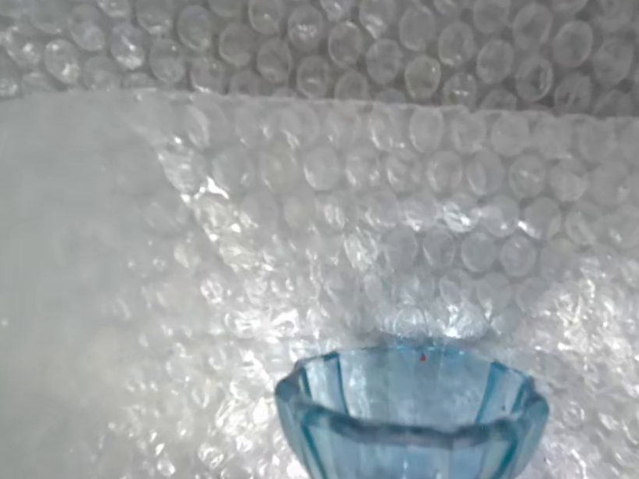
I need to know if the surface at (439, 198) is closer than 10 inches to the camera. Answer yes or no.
Yes

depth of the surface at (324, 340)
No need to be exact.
Approximately 6 inches

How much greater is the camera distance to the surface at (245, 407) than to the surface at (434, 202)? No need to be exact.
Approximately 1 inch

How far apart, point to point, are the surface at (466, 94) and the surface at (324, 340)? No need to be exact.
Approximately 3 inches

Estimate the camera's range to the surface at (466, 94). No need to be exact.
Approximately 5 inches

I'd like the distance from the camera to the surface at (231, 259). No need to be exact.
Approximately 6 inches

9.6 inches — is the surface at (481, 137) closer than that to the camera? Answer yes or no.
Yes

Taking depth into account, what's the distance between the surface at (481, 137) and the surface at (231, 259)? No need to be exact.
Approximately 3 inches

